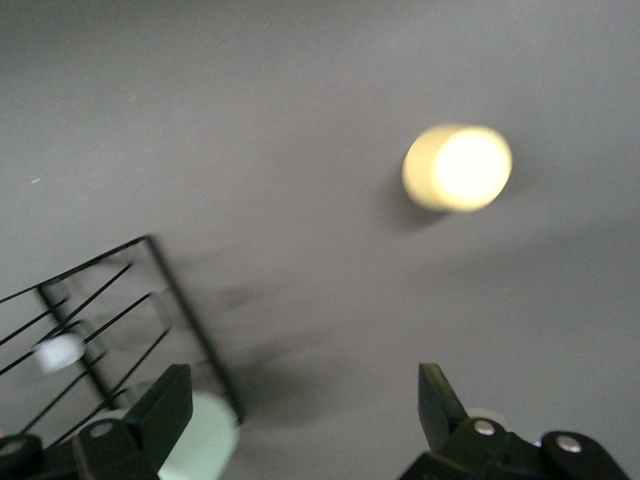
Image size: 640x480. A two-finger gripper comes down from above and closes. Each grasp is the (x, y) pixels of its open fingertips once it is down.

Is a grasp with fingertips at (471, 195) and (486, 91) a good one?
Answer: No

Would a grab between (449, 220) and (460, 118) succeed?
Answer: Yes

